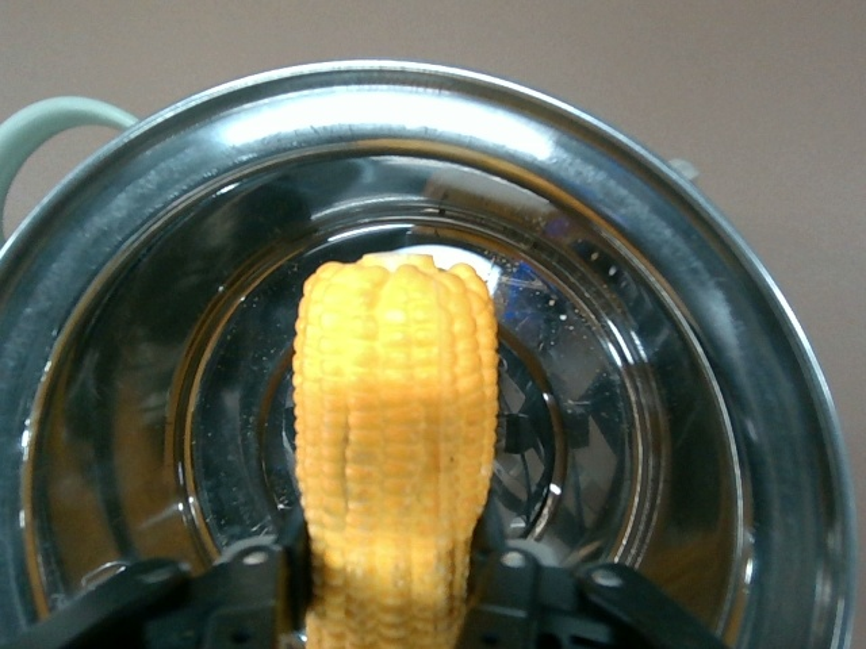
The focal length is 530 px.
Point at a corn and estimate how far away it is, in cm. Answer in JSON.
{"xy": [395, 361], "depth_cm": 11.4}
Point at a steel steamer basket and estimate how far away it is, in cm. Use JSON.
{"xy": [678, 449], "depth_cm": 17.3}
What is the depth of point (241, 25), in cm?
27.8
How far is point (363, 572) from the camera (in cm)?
12.1
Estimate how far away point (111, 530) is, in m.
0.18
